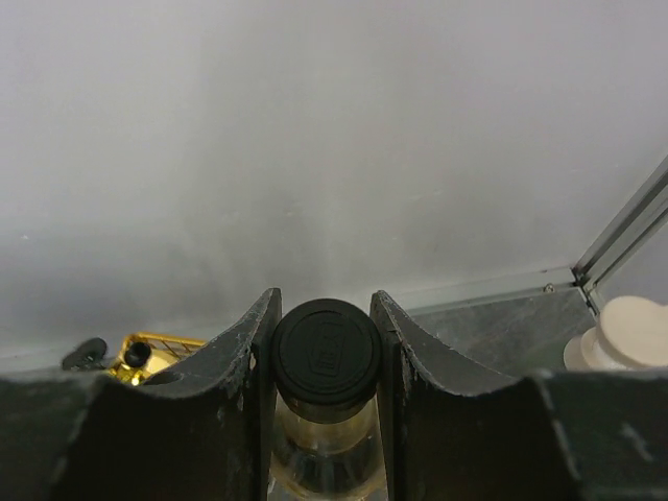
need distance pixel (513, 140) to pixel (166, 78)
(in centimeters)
26.6 centimeters.
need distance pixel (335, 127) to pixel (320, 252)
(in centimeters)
15.7 centimeters.
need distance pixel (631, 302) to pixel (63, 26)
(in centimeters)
38.2 centimeters.
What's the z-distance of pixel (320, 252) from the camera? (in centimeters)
42.6 centimeters.
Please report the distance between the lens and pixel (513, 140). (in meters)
0.335 meters.
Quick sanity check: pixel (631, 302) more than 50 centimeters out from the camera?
No.
